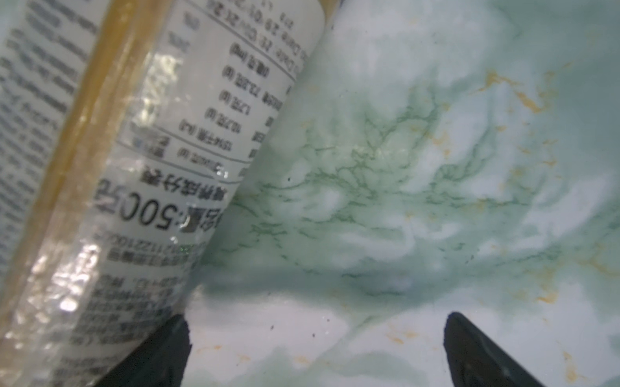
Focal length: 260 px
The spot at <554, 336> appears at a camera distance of 122 millimeters.
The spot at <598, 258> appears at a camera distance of 114 millimeters.
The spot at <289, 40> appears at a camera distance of 65 millimeters.
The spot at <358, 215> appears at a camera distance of 105 millimeters.
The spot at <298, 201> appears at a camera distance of 103 millimeters.
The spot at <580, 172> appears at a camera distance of 104 millimeters.
